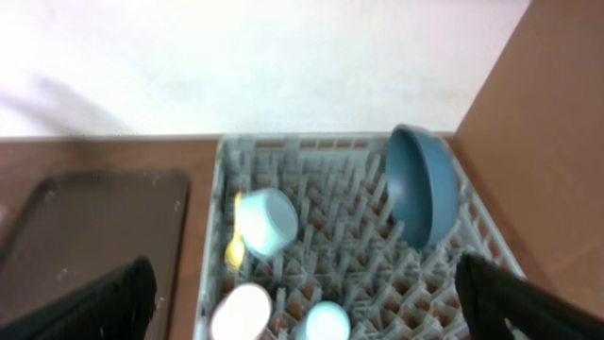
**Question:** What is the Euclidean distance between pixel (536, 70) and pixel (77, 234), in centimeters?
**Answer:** 92.4 centimeters

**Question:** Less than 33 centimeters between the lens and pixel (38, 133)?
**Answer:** No

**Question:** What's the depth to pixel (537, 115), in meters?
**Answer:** 0.586 meters

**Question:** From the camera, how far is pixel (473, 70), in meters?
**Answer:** 0.711 meters

